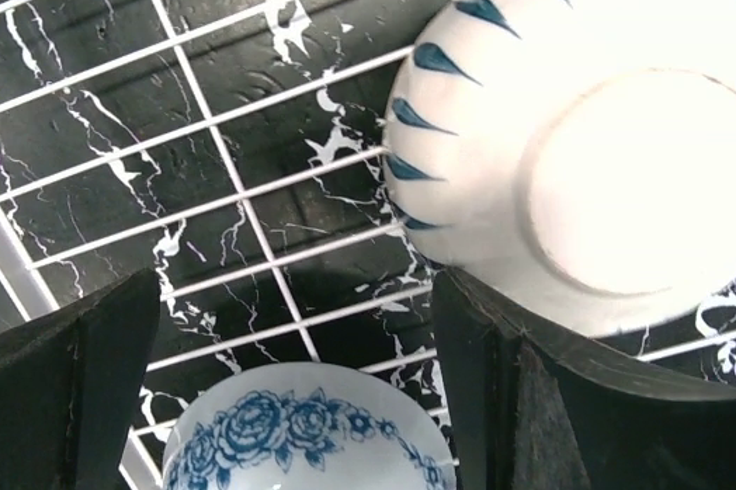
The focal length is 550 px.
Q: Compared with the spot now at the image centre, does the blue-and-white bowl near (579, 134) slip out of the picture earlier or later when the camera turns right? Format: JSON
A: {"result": "later"}
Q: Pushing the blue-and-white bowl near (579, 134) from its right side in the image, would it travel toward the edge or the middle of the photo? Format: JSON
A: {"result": "the middle"}
